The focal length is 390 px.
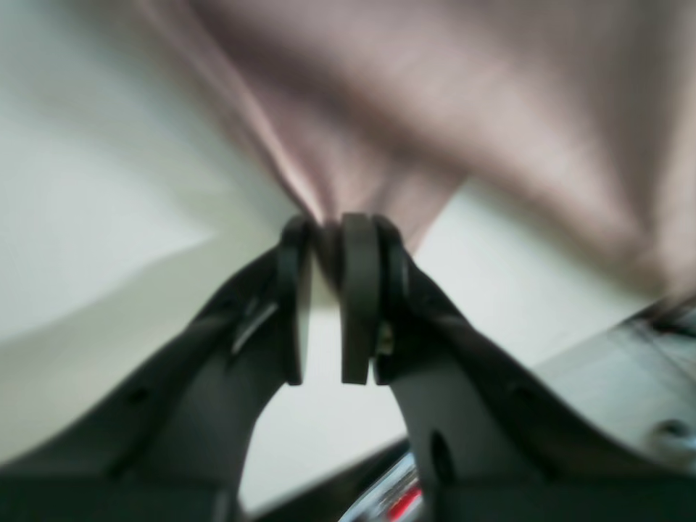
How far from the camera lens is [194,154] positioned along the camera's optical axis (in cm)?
11.1

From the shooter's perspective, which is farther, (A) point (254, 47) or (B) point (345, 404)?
(B) point (345, 404)

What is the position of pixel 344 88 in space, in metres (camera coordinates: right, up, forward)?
(-0.001, 0.053, 0.121)

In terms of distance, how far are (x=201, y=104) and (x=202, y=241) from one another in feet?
0.129

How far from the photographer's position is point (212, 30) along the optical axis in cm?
10.4

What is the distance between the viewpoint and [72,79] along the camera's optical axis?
0.097m

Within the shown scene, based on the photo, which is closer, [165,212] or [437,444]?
[437,444]

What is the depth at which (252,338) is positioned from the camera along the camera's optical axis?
0.080 m

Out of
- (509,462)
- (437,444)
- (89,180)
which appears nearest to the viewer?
(509,462)

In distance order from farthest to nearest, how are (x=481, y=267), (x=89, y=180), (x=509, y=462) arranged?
(x=481, y=267) > (x=89, y=180) > (x=509, y=462)

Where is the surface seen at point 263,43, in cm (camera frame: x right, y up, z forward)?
(-2.4, 6.1, 11.0)

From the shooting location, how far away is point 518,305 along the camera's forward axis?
0.550ft

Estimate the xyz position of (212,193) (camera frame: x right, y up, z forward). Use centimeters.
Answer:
(-4.0, 2.0, 11.6)

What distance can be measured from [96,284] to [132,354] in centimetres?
2.7

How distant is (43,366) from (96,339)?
0.77 inches

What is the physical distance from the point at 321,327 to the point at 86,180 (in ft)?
0.276

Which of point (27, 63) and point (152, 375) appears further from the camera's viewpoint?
point (27, 63)

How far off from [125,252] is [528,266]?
144 millimetres

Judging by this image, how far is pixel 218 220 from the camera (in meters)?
0.118

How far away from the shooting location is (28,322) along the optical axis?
11.6cm

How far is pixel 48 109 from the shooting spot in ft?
0.320

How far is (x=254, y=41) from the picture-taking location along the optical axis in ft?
0.357

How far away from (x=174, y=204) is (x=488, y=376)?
0.311 feet
